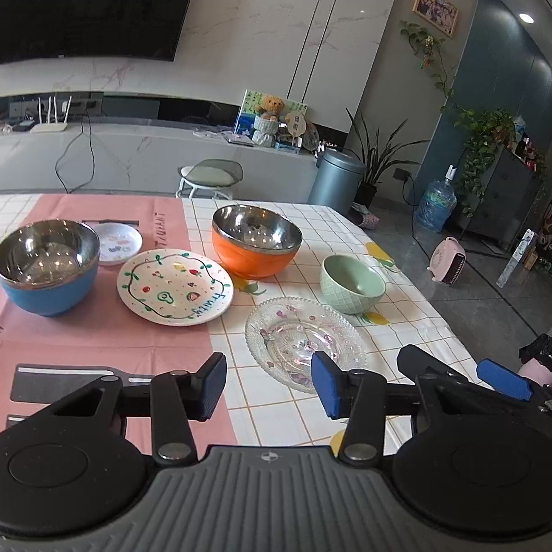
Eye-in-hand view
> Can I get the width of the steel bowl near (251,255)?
Approx. 10.5 cm
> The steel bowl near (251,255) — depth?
Approx. 36.9 cm
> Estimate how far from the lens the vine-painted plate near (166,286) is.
Approx. 36.0 cm
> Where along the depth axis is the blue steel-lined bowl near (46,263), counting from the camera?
Approx. 28.0 cm
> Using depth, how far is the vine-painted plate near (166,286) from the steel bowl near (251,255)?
Approx. 10.7 cm
